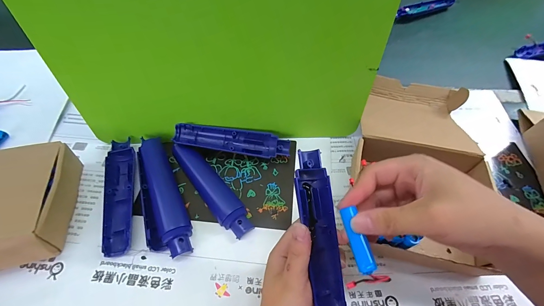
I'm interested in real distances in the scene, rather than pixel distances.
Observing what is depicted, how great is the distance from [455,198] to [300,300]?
0.152m

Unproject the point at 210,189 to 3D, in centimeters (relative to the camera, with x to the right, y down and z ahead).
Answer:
(-8.3, 4.9, 35.5)

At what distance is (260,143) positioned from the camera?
1.324 feet

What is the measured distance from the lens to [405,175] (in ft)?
0.708

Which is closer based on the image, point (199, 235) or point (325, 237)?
point (325, 237)

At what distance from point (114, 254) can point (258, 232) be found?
17.0 cm

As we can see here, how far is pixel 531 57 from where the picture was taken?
0.539m

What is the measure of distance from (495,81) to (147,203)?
66.6 centimetres

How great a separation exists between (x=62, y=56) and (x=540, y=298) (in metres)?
0.520

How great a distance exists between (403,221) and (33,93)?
586 mm

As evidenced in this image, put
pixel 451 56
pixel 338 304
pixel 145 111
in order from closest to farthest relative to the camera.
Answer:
pixel 338 304, pixel 145 111, pixel 451 56

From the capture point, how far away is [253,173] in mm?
386

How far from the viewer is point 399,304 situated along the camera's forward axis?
0.960ft

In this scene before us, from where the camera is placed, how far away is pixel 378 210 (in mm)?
206

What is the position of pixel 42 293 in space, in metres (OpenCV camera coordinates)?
(-0.250, 0.153, 0.287)

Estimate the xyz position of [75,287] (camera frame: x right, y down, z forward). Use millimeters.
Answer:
(-218, 148, 292)

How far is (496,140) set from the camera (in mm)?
442

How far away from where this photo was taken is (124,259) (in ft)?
1.030

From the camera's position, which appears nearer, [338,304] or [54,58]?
[338,304]

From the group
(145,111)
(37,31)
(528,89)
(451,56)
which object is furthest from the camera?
(451,56)

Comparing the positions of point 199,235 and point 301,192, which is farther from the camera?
point 199,235

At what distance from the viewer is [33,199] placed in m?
0.292
